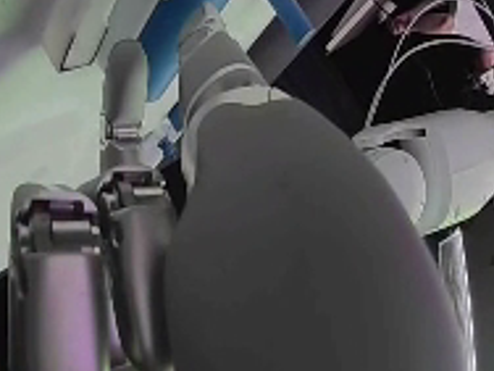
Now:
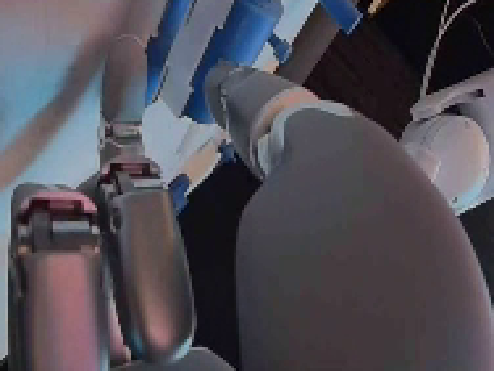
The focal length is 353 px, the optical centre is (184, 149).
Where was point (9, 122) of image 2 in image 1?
out of view
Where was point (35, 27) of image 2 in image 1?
out of view
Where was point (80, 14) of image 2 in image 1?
out of view
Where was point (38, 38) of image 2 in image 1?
out of view
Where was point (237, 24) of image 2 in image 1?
out of view
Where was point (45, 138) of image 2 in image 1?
out of view
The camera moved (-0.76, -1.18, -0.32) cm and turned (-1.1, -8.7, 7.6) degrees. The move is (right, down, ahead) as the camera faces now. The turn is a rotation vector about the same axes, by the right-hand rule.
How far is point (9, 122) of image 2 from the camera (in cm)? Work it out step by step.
Match in image 1: out of view, so can't triangulate
Depth ≈ 10.7 cm
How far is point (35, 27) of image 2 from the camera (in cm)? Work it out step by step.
Match in image 1: out of view, so can't triangulate
Depth ≈ 9.1 cm
